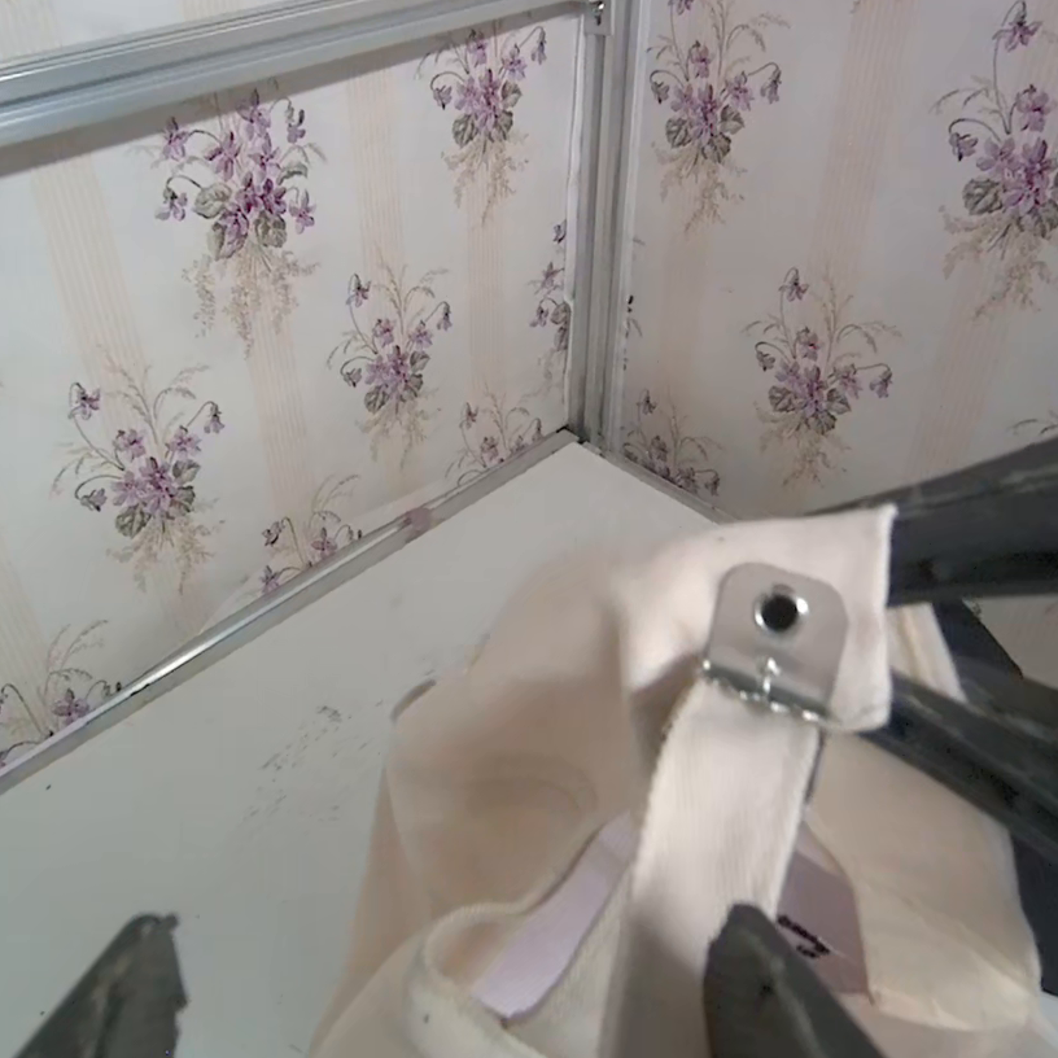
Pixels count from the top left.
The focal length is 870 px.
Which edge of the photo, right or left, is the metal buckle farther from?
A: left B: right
A
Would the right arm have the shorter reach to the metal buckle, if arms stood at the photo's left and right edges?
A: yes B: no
A
